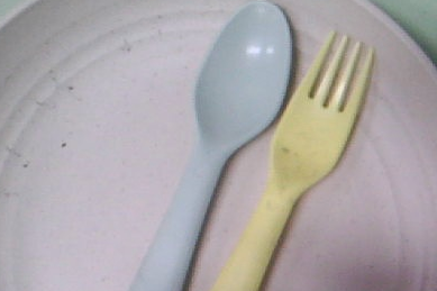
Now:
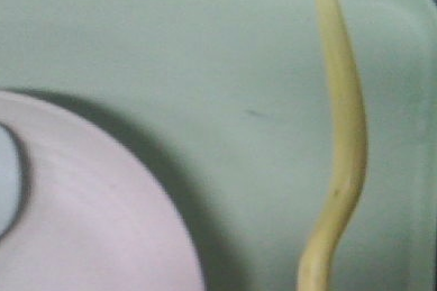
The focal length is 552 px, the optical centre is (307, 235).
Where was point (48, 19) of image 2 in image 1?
out of view
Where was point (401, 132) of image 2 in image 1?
out of view
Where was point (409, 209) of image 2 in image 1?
out of view
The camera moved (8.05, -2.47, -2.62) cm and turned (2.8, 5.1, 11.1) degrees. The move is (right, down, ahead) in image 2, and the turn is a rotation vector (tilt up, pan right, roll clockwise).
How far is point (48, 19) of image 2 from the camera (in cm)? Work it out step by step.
Same point in image 1: out of view, so can't triangulate
Depth by eye ≈ 24.3 cm
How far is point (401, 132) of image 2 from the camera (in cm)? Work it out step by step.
Same point in image 1: out of view, so can't triangulate
Depth by eye ≈ 24.5 cm
